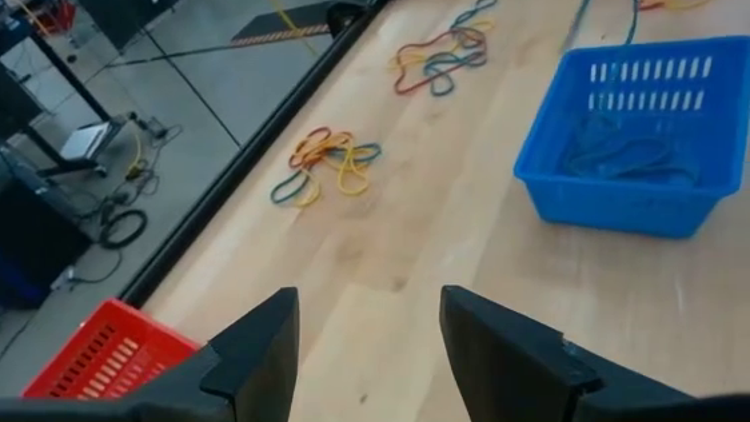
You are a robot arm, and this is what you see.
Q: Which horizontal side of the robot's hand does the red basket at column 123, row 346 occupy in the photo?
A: left
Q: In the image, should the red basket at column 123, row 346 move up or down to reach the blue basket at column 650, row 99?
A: up
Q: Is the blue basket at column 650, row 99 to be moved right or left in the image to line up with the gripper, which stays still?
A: left
